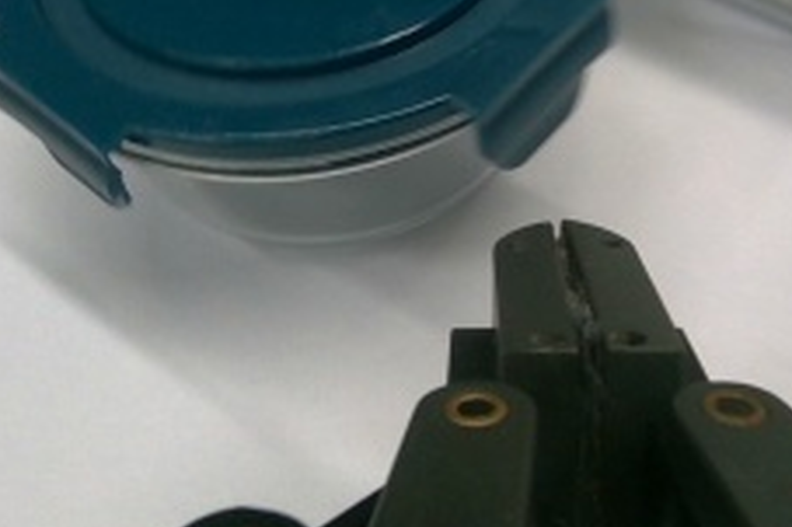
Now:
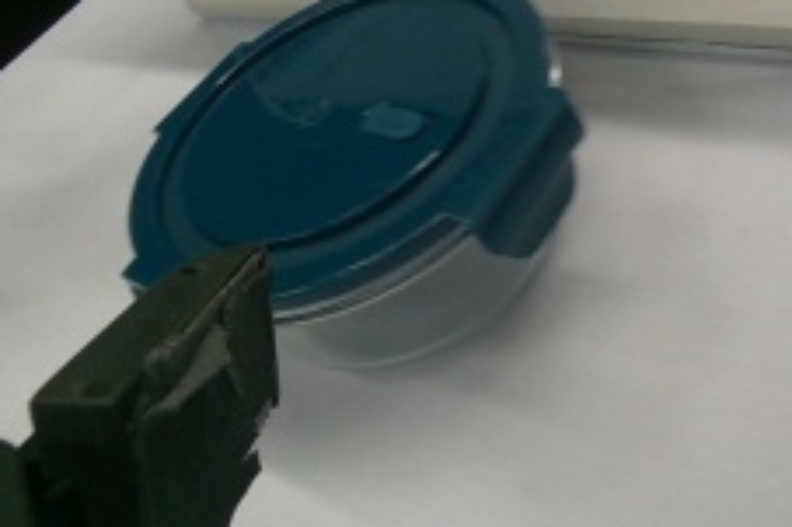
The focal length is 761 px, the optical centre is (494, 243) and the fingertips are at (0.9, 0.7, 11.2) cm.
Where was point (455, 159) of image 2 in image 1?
[461, 30]
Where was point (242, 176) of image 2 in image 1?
out of view
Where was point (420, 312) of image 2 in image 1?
[353, 196]
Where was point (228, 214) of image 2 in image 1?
[138, 8]
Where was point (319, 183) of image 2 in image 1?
[279, 3]
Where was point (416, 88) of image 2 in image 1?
out of view
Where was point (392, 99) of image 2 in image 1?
out of view
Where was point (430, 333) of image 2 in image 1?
[356, 220]
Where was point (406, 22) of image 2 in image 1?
out of view
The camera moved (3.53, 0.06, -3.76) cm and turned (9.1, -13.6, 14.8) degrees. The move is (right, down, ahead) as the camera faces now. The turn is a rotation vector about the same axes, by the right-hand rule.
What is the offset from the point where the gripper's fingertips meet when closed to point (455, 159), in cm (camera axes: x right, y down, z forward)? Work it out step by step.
Match in image 1: (461, 30)
Lens distortion: small
Corrected for the turn = (461, 30) rotated by (-9.1, 13.6, -14.8) degrees = (603, 145)
Parallax in x = 603 − 455 = 148 px
Pixels from centre = 603 − 494 = 109 px
Depth = (focal length × move right − pixels from centre × move ahead) / parallax = (761 × 3.53 − 109 × (-3.76)) / 148 = (2686.33 − (-409.84)) / 148 = 3096.17 / 148 = 20.9 cm
Right of the camera = (x − centre x) × depth / focal length = (455 − 494) × 20.9 / 761 = -1.1 cm
Down from the camera = (y − centre y) × depth / focal length = (159 − 243) × 20.9 / 761 = -2.3 cm
From the fingertips = (right, down, depth) − fingertips = (-1.1, -2.3, 20.9) − (0.9, 0.7, 11.2) = (-2.0, -3.0, 9.7) cm
Would the fingertips close on that exact spot? no
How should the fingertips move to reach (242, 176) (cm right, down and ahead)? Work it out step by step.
Match in image 1: out of view, so can't triangulate
Depth ≈ 23.5 cm
Right of the camera = (x − centre x) × depth / focal length = (242 − 494) × 23.5 / 761 = -7.8 cm
Down from the camera = (y − centre y) × depth / focal length = (176 − 243) × 23.5 / 761 = -2.1 cm
From the fingertips = (right, down, depth) − fingertips = (-7.8, -2.1, 23.5) − (0.9, 0.7, 11.2) = (-8.7, -2.8, 12.3) cm
Would the fingertips close on that exact spot? no
